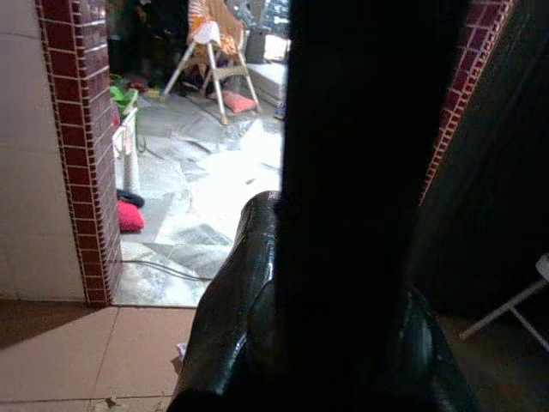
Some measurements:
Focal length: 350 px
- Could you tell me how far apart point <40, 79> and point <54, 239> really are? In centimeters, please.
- 42.7 centimetres.
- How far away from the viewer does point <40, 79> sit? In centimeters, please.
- 70.5 centimetres.
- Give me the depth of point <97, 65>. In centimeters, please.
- 76.0 centimetres.
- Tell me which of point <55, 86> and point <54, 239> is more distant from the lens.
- Point <54, 239>.
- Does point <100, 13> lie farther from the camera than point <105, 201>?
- No.
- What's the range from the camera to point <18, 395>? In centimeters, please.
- 83.5 centimetres.
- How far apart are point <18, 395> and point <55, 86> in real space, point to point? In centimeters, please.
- 72.3 centimetres.
